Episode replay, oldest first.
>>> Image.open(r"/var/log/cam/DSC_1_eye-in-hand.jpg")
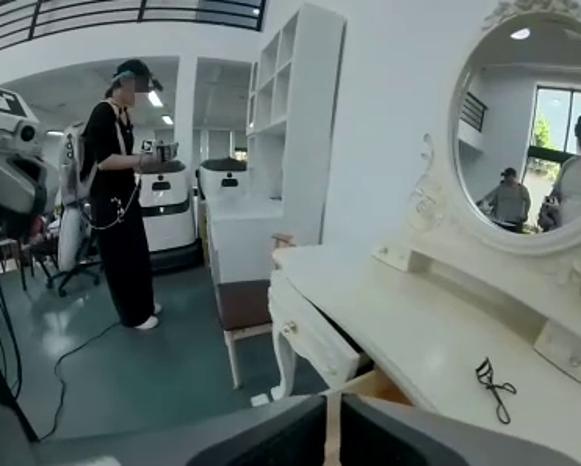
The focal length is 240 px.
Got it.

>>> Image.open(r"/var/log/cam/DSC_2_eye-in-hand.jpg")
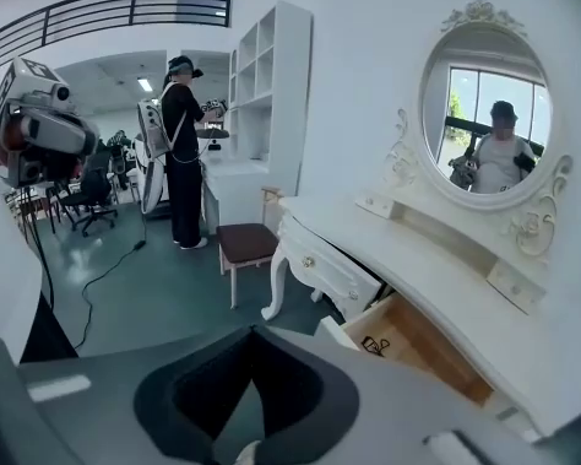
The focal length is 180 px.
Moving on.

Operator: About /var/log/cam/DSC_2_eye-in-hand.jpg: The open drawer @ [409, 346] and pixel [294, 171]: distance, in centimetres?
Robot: About 124.1 cm apart.
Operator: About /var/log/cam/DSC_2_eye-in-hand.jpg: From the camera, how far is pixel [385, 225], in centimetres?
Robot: Looks like 65.9 cm.
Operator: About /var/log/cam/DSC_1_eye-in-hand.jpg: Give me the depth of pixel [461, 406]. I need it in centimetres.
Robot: 21.1 cm from the camera.
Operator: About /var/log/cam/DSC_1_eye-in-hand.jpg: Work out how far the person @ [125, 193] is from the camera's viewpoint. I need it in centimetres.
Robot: 135.5 cm from the camera.
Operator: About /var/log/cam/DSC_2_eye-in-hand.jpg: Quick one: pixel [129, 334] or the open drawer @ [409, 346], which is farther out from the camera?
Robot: Pixel [129, 334], by depth.
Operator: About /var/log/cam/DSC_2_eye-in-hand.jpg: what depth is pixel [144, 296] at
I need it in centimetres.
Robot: It's roughly 102.7 cm from the lens.
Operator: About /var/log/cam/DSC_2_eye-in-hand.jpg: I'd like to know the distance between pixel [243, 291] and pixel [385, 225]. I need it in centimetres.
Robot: Best guess: 103.8 cm.
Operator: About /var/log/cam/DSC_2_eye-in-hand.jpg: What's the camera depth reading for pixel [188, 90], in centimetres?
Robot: That's 103.7 cm.
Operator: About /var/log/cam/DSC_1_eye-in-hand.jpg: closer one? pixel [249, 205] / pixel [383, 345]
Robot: Closer: pixel [383, 345]
